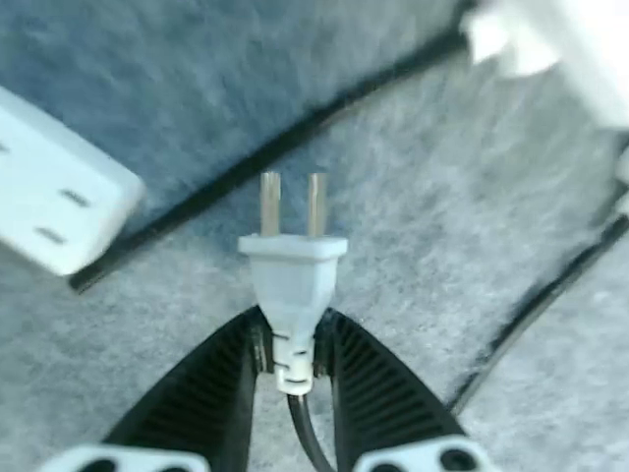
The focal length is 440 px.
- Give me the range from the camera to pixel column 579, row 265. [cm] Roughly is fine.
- Maybe 14 cm.
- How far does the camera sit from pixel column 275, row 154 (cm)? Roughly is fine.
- 13 cm from the camera.
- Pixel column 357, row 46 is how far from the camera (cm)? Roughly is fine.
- I'd say 12 cm.
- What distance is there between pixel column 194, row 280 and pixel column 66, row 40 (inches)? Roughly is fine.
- Just about 3 in.
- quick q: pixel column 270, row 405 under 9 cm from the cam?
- No
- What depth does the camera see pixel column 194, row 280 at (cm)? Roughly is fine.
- The camera is 14 cm from pixel column 194, row 280.
